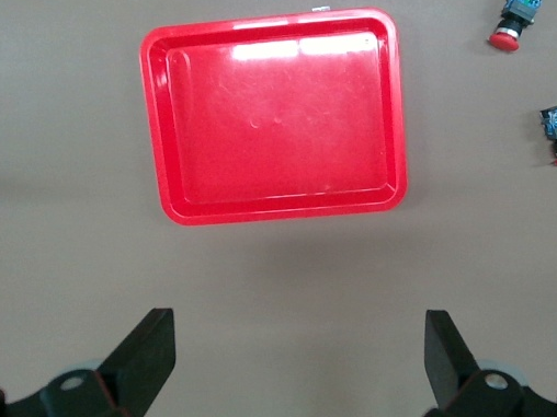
Q: I need the width of the tray located at <274, 111>. Answer in centimeters. Answer in a sentence.
A: I'd estimate 32.7 cm.
